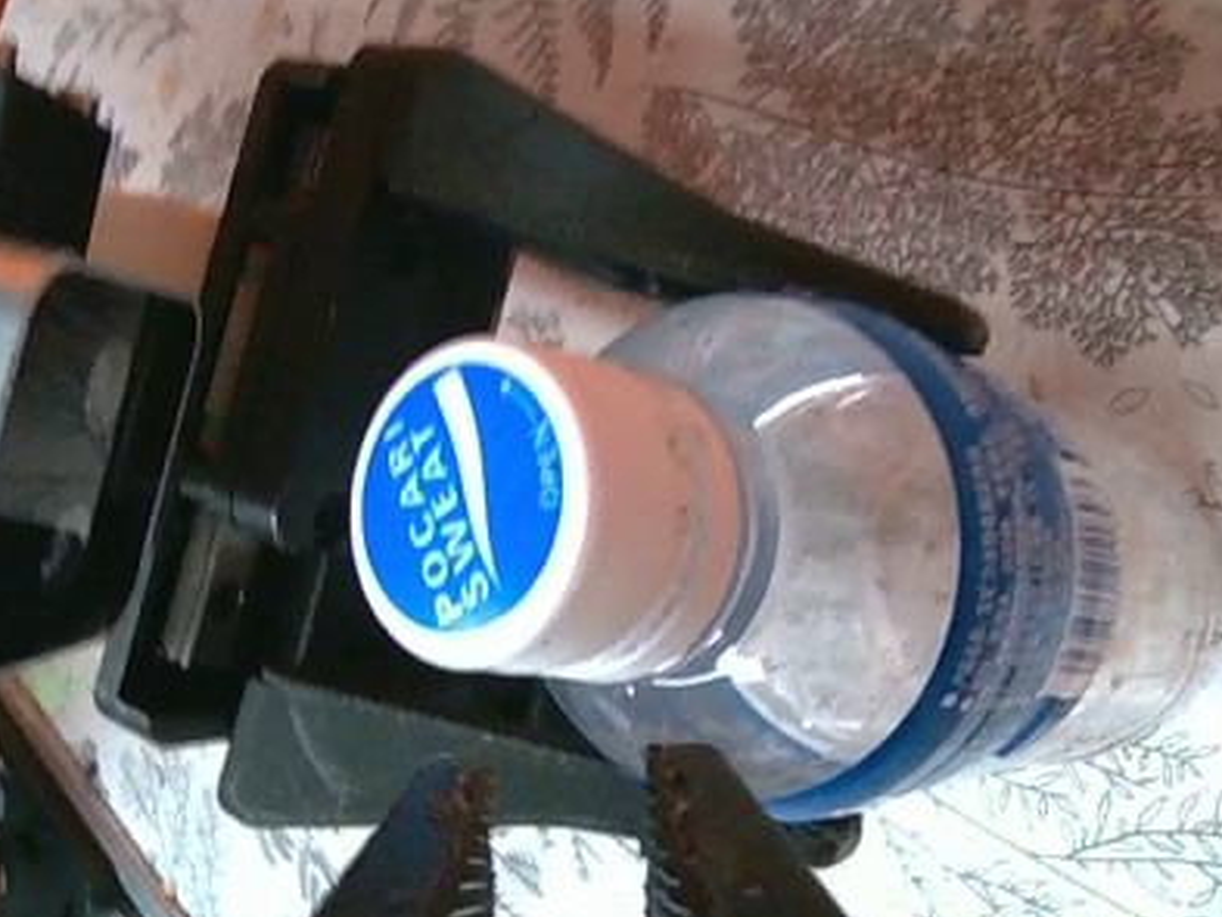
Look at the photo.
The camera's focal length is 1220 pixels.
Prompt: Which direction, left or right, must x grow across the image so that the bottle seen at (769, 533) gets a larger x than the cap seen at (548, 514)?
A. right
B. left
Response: A. right

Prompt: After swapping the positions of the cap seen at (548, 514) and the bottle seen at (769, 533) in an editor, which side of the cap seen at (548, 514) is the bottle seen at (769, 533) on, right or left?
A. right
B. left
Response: B. left

